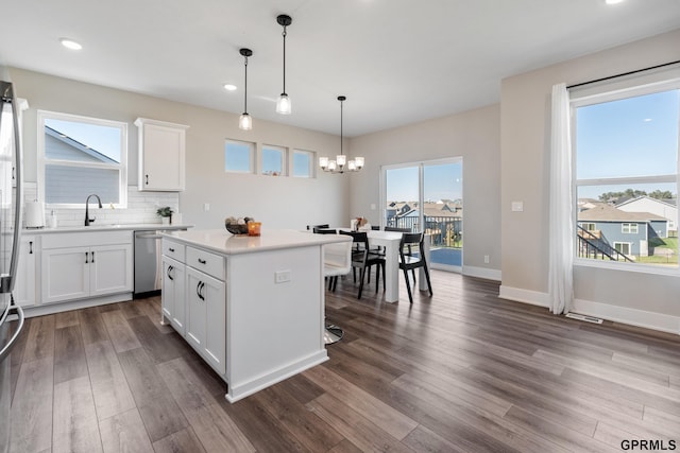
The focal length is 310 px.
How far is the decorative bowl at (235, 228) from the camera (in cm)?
264.8
